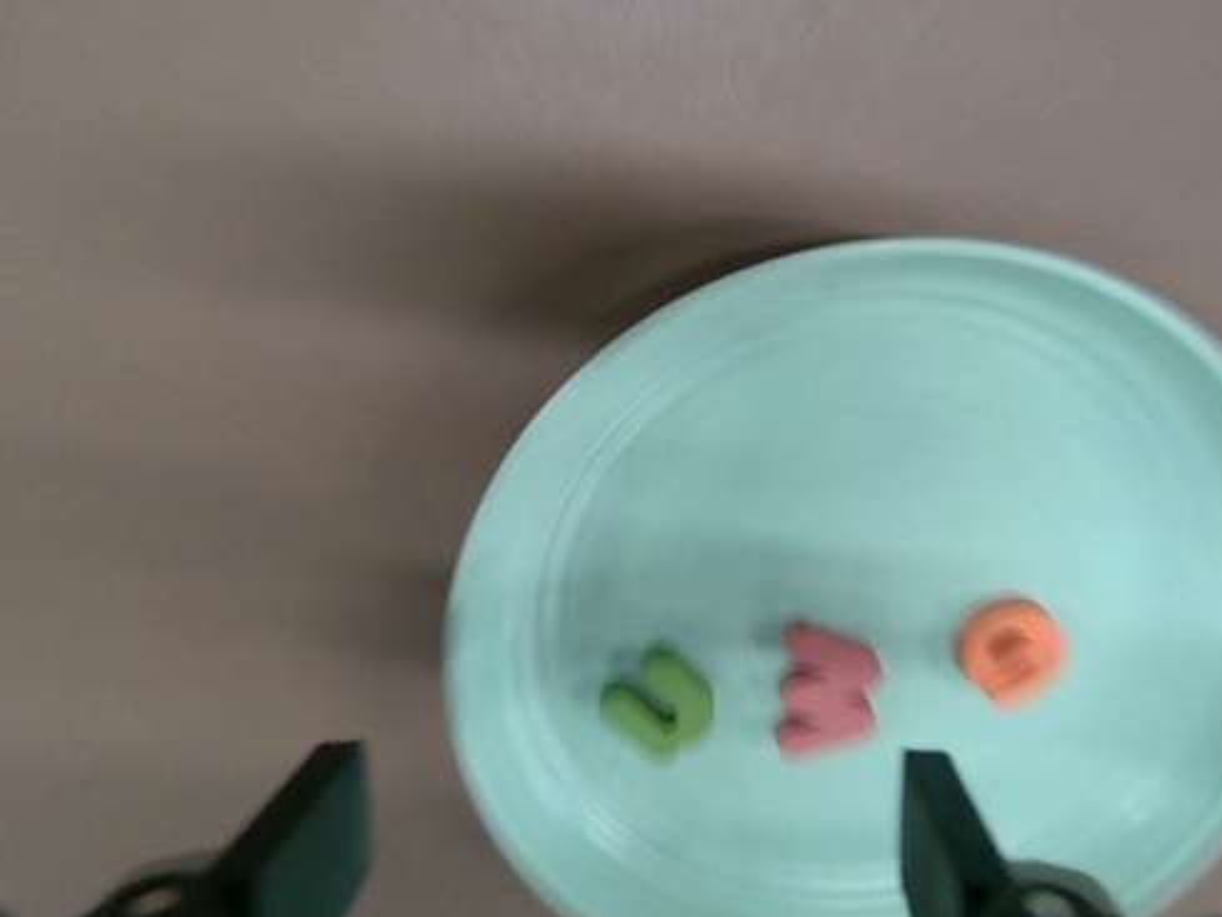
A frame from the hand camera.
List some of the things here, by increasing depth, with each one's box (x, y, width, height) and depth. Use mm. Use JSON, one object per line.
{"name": "pink toy letter", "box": [777, 620, 105, 137], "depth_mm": 237}
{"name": "green toy letter", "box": [600, 645, 115, 115], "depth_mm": 239}

